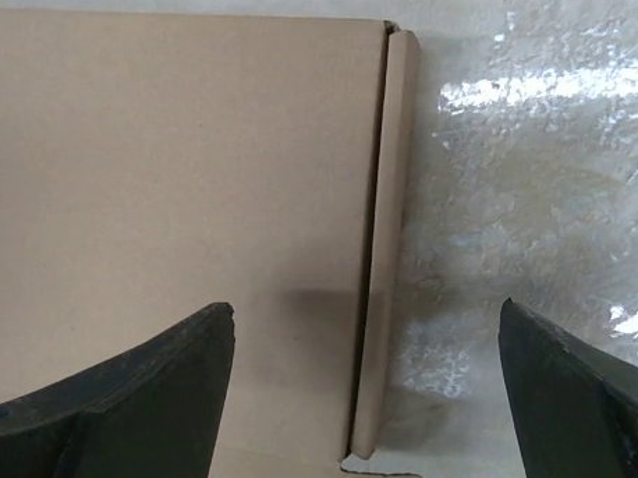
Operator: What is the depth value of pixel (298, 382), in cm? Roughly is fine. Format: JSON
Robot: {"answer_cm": 17}
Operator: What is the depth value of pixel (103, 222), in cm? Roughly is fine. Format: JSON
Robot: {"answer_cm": 18}
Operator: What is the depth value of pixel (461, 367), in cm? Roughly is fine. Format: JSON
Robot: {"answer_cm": 19}
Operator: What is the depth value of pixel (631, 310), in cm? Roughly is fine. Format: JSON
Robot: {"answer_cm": 16}
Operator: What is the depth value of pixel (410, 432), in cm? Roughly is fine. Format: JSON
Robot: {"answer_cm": 20}
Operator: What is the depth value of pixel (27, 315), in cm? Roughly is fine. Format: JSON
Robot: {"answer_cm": 20}
